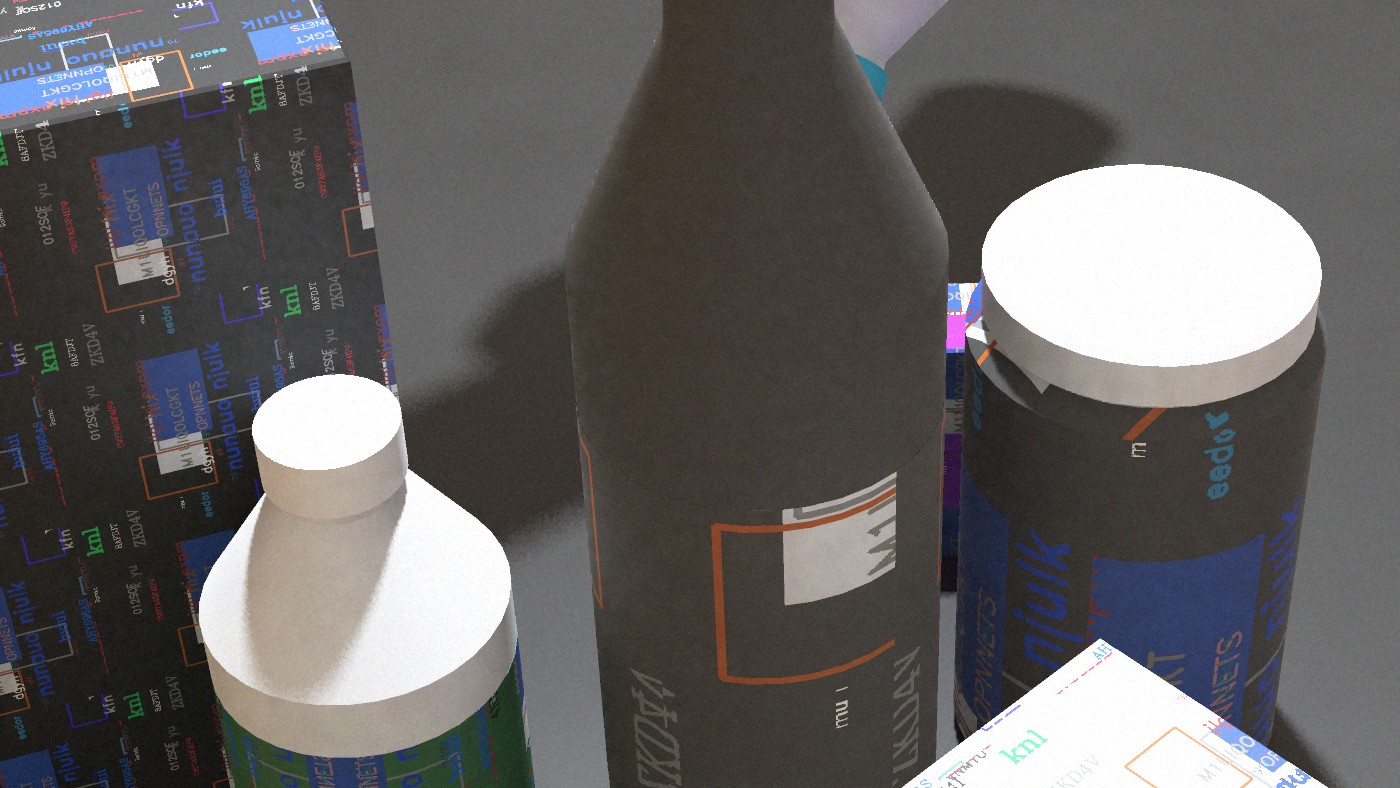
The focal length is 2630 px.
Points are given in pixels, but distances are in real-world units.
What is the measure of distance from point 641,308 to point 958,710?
206mm

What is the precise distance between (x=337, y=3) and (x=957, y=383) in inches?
14.64

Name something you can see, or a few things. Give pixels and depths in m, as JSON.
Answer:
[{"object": "jar", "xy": [1136, 438], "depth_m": 0.562}]

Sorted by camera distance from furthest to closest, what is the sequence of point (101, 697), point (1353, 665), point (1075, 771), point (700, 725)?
point (1353, 665) > point (101, 697) > point (700, 725) > point (1075, 771)

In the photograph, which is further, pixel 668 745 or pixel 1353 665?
pixel 1353 665

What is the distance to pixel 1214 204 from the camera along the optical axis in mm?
594

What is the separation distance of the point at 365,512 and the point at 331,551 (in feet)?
0.034

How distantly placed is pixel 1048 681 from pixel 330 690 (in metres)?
0.144

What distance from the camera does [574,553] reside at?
0.727 m

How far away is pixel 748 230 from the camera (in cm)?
48.3

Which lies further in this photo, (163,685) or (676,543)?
(163,685)

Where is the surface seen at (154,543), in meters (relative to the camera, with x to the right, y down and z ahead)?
(-0.123, 0.034, 0.595)

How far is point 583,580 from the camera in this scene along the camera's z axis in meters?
0.719

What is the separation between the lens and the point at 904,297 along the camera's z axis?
19.63 inches

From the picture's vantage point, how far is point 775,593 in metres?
0.527

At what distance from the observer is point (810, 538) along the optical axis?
51.9 centimetres

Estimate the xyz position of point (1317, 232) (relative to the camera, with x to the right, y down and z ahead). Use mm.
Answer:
(195, -51, 830)

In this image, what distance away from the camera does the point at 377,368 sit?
58.6 cm
